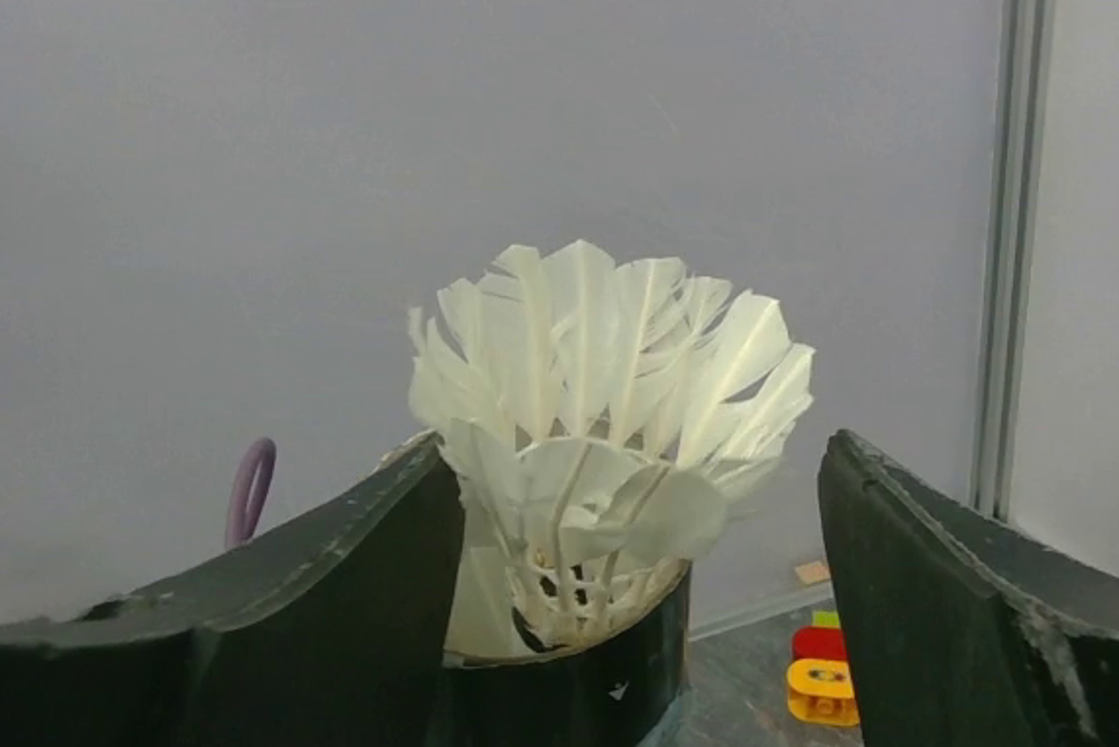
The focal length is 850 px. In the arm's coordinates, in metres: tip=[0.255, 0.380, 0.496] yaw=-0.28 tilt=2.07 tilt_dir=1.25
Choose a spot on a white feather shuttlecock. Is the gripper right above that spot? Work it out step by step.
White feather shuttlecock: pixel (594, 365)
Where the gripper would land: (645, 497)
Error right in the image: about -0.011 m
Error up in the image: about 0.033 m
Image right, in the arm's axes = (cos(yaw), sin(yaw)) = (cos(-0.28), sin(-0.28)) = (0.961, -0.276)
Image up, in the arm's axes = (-sin(yaw), cos(yaw)) = (0.276, 0.961)
Move = error right * image right + error up * image up = -0.011 * (0.961, -0.276) + 0.033 * (0.276, 0.961) = (-0.001, 0.035) m
Goal = tip + move = (0.255, 0.380) + (-0.001, 0.035) = (0.254, 0.415) m
Distance to move = sqrt((-0.001)^2 + 0.035^2) = 0.035 m
Lined up (within 0.02 m)? 0.035 >= 0.02, so no
